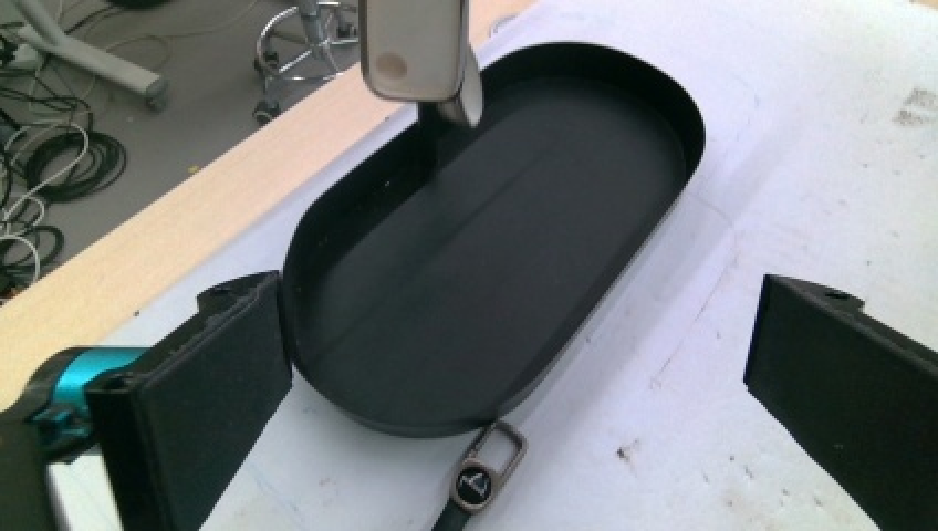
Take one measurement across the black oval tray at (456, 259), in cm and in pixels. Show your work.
Actual size ≈ 15.4 cm
Opposite edges: (380, 150), (591, 307)
Apparent size = √((591 − 380)² + (307 − 150)²) = 263 px
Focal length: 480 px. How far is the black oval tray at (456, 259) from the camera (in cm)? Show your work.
Depth = focal length × actual size / apparent size = 480 × 15.4 / 263 = 28.1 cm
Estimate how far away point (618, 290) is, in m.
0.27
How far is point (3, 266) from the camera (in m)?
1.00
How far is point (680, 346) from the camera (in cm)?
25.5
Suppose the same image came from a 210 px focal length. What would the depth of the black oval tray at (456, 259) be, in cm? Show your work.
Depth = focal length × actual size / apparent size = 210 × 15.4 / 263 = 12.3 cm
